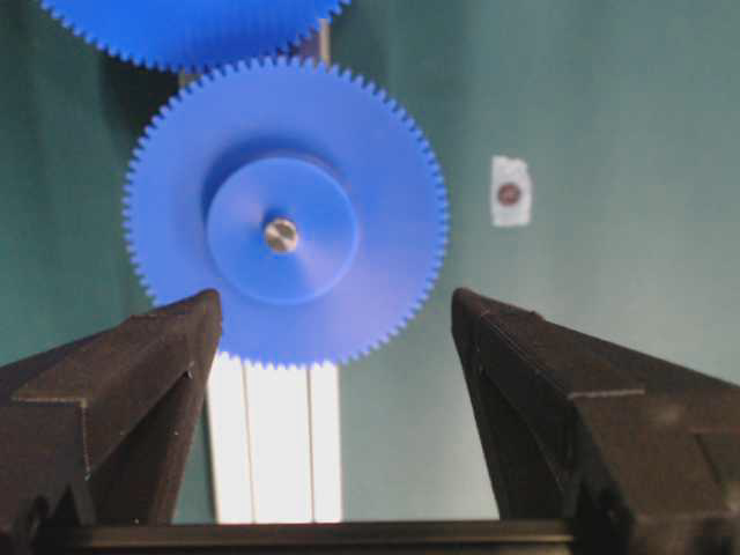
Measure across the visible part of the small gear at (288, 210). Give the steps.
Actual span ~ 12.6 cm
Opposite edges: (155, 118), (422, 303)
Apparent span = sqrt((422 - 155)**2 + (303 - 118)**2) = 325 px
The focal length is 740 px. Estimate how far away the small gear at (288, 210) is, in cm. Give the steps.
Distance from the camera = focal length * actual span / apparent span = 740 * 12.6 / 325 = 28.7 cm
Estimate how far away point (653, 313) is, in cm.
37.3
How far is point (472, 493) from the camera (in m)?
0.402
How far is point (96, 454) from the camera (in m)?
0.102
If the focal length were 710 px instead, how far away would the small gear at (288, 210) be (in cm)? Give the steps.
Distance from the camera = focal length * actual span / apparent span = 710 * 12.6 / 325 = 27.5 cm
